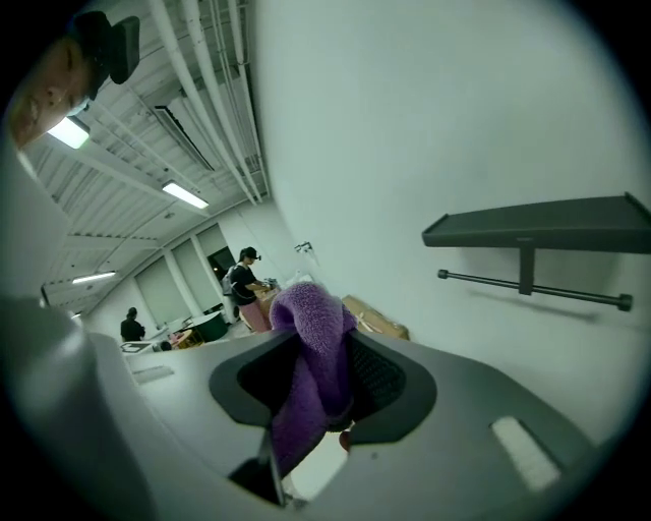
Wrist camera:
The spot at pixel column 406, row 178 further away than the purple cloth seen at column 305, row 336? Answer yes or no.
yes
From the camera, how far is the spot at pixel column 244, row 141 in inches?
58.8 inches
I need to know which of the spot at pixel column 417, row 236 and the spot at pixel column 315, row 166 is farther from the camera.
the spot at pixel column 315, row 166
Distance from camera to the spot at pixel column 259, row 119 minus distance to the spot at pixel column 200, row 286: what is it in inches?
-88.7 inches
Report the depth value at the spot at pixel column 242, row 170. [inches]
77.0 inches
